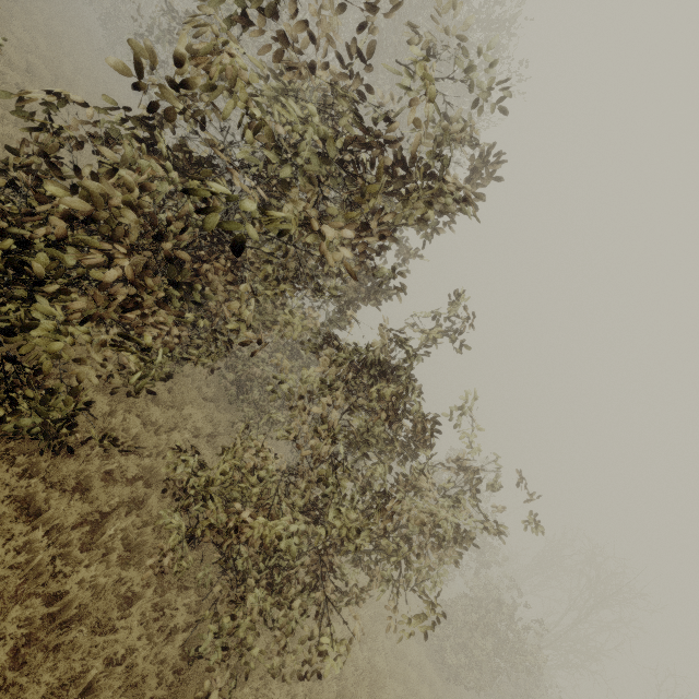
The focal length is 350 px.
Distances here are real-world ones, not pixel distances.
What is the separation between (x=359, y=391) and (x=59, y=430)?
378cm

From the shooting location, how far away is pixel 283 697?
6.22 m

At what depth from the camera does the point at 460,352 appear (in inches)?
199

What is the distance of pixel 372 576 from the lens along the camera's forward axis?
19.0 feet

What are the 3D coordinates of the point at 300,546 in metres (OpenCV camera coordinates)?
(-0.68, 2.77, 4.90)

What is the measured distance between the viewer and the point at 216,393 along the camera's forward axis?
10.9 m

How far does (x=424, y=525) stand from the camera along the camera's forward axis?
4551mm

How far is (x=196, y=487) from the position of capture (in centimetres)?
437

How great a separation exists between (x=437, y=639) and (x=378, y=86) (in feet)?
76.5

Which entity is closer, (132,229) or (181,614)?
(132,229)

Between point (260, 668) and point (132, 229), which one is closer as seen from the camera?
point (132, 229)

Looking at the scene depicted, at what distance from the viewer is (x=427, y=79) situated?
2381 mm

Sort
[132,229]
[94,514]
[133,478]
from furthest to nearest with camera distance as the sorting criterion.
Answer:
1. [133,478]
2. [94,514]
3. [132,229]

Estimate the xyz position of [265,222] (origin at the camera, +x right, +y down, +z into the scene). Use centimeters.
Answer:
(-50, -76, 207)

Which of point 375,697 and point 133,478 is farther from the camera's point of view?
point 375,697

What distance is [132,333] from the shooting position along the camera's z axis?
4688 mm

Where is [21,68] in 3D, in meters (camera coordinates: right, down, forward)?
(-10.52, -9.02, 11.20)

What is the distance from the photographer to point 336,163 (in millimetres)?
3152

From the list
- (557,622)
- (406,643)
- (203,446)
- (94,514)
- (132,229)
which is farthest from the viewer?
(557,622)

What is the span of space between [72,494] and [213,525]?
2812 millimetres

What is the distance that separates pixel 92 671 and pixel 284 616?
84.2 inches
